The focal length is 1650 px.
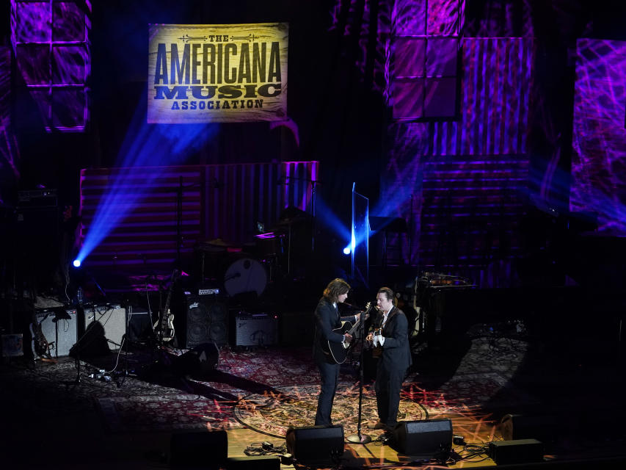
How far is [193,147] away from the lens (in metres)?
29.2

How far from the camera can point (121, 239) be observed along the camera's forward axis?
28.9 m

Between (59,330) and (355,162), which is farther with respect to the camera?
(355,162)

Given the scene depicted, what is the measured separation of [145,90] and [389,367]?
41.0 feet

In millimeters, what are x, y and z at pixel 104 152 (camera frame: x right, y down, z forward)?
(-3633, -1439, 28699)

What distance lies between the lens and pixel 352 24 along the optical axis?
28907 mm

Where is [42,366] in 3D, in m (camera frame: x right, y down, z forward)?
(-3.70, 1.79, 22.54)

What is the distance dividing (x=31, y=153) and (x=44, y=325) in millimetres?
5769

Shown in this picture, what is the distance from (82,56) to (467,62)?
22.2 ft

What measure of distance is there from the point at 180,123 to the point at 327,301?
12209 mm

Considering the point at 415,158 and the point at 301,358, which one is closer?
the point at 301,358

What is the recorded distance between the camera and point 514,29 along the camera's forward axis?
2932 centimetres

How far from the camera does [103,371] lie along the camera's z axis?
21.7m

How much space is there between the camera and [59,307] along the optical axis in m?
23.4

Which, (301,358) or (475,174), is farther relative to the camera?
(475,174)

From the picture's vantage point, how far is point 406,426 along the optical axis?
1598 centimetres

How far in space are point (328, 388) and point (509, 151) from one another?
1368 centimetres

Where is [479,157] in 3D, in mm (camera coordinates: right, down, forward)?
(3016, -1402, 29816)

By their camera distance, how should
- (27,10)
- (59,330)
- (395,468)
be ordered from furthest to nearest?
(27,10)
(59,330)
(395,468)

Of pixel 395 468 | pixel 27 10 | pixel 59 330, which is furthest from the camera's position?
pixel 27 10

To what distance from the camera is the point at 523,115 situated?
29.8 m

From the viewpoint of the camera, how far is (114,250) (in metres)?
28.9

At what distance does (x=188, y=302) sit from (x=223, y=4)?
6.40 meters
